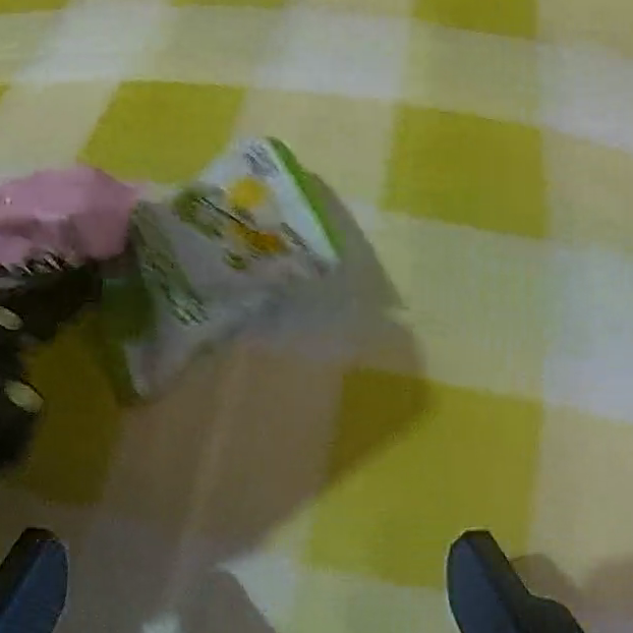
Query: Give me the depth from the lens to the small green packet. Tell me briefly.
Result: Close to 16.4 cm.
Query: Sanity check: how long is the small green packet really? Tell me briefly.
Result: Maybe 7.2 cm.
